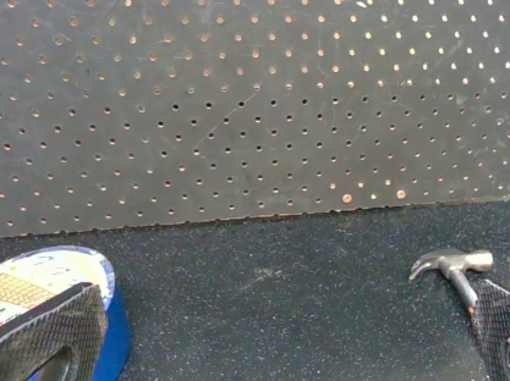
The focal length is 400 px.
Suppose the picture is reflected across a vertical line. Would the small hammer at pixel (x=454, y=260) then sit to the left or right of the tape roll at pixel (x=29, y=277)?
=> left
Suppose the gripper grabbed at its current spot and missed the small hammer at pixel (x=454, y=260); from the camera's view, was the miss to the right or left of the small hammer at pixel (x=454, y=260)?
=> left
